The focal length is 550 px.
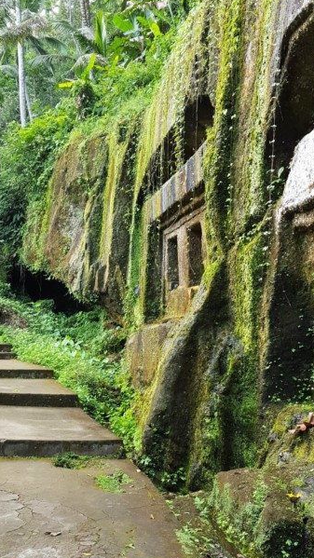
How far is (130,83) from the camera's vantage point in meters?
10.0

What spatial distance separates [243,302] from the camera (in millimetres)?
4285

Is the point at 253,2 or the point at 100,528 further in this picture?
the point at 253,2

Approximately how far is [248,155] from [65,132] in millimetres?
9603

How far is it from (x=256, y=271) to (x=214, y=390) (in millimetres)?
1005

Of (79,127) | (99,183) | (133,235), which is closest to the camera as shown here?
(133,235)

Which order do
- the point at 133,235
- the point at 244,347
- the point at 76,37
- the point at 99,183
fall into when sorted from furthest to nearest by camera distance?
1. the point at 76,37
2. the point at 99,183
3. the point at 133,235
4. the point at 244,347

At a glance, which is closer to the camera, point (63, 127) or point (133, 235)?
point (133, 235)

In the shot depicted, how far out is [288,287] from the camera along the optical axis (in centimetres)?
390

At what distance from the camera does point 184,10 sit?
8.23 m

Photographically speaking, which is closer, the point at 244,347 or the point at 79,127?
the point at 244,347

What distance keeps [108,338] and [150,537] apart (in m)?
5.55

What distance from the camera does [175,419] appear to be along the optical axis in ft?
15.0

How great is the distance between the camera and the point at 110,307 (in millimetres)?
9144

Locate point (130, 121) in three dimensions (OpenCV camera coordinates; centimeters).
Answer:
(-39, -233, 855)

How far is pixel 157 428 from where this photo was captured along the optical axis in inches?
181

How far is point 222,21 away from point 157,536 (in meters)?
4.28

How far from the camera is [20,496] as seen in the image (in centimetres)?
377

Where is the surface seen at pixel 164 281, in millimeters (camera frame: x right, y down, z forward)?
(89, 43, 6589)

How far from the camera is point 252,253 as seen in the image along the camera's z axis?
410 centimetres

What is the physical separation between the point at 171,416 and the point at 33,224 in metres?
9.62

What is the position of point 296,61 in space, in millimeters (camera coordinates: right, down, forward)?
(959, -1475, 3951)

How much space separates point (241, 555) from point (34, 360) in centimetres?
636
